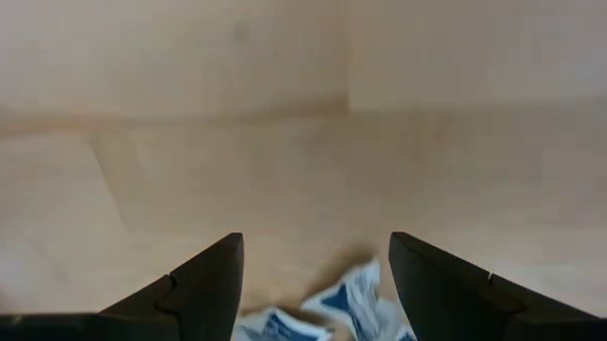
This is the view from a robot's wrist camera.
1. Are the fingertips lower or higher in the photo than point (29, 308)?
In the photo, the fingertips appear higher than point (29, 308).
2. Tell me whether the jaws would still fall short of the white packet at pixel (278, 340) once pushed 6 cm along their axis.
no
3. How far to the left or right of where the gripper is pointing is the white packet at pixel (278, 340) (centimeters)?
1.3 cm left, approximately.
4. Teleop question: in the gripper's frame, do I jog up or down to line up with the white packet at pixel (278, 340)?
Shift down.
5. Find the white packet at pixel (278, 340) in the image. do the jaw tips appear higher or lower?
The jaw tips are higher in the image.
